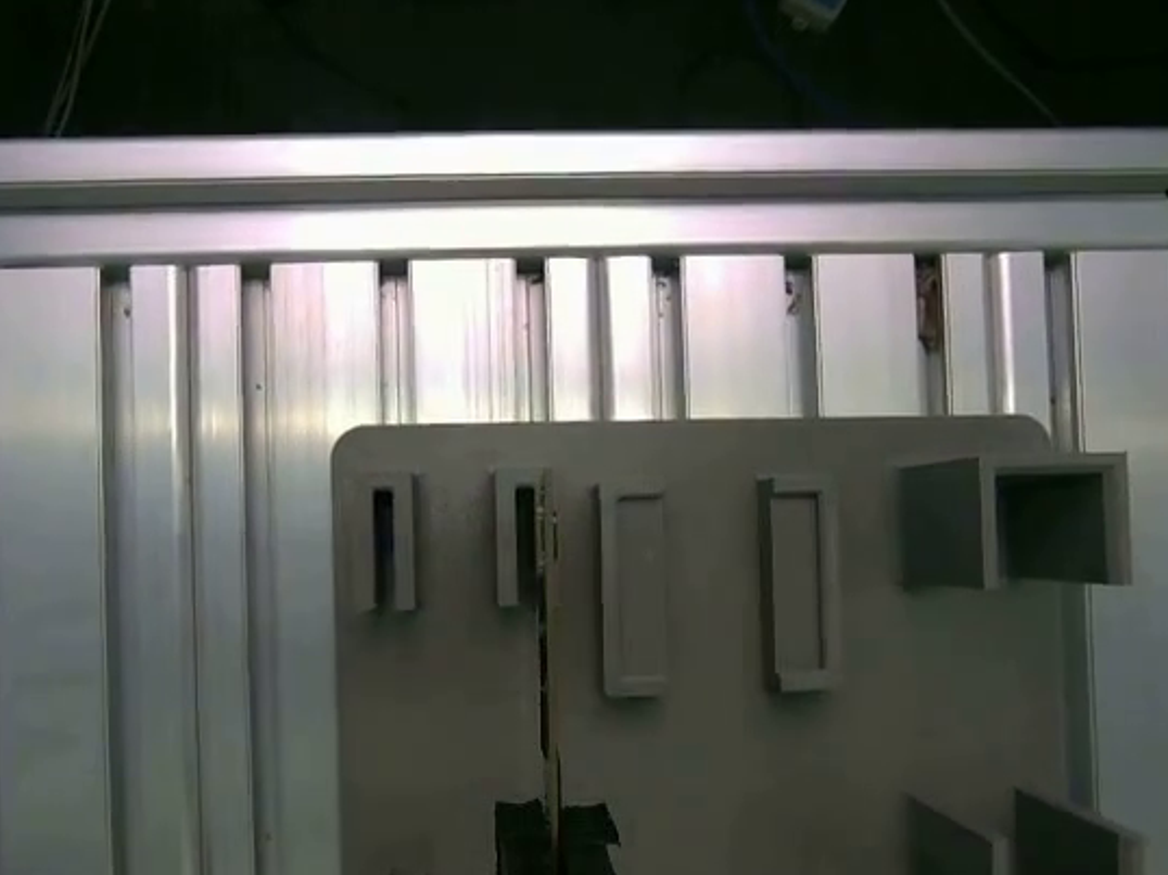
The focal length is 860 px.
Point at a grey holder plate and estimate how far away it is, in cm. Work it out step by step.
Location: (763, 695)
Edge pixels: (341, 706), (1064, 693)
Size in pixels = √((1064 − 341)² + (706 − 693)²) = 723 px
Real size ≈ 20.7 cm
Distance from the camera = focal length × real size ÷ size in pixels = 860 × 20.7 ÷ 723 = 24.6 cm
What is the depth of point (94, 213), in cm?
24.6
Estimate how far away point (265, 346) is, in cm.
25.0
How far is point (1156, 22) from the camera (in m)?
1.123
